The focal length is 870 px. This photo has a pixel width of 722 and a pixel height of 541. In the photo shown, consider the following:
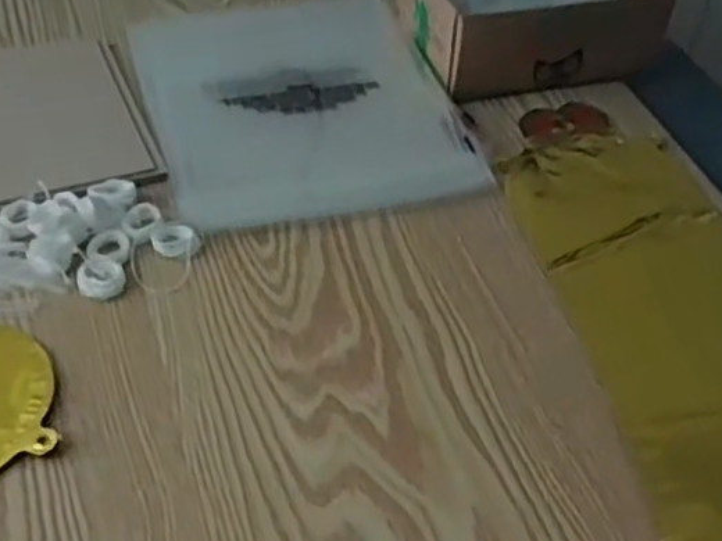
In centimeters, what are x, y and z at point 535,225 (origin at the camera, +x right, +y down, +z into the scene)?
(11.8, -3.0, 58.5)

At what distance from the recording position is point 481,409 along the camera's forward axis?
473 millimetres

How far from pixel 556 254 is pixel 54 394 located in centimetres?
31.7

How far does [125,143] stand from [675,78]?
1.619 ft

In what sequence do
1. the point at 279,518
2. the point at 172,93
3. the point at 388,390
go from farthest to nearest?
the point at 172,93 > the point at 388,390 > the point at 279,518

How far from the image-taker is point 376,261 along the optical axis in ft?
1.812

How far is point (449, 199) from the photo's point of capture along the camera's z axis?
0.590 meters

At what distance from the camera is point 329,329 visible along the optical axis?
20.05 inches

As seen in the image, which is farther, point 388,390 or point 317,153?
point 317,153

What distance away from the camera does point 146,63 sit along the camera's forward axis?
26.52 inches

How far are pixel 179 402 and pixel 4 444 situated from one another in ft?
0.289

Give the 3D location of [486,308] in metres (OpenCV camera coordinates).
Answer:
(0.077, 0.024, 0.526)

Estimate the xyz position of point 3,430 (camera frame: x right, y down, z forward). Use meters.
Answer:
(-0.182, 0.082, 0.445)

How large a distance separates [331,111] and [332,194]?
3.23 inches

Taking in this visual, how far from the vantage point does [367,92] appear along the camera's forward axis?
0.661 meters

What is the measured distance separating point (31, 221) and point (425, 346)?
25.1 centimetres

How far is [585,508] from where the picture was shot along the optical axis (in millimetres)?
432

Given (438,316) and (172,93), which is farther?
(172,93)

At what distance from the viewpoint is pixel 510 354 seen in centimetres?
50.1

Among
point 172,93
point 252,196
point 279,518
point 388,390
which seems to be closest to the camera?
point 279,518

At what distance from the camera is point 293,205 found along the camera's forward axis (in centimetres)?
58.0

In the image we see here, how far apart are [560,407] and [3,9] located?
55.5cm

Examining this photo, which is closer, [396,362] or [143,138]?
[396,362]
